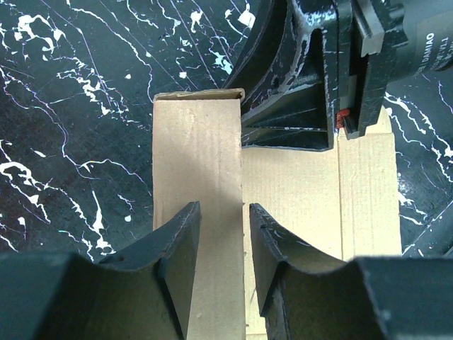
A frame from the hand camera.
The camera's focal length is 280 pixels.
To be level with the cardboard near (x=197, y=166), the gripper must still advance 0.021 m.
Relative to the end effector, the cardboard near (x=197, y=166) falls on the left.
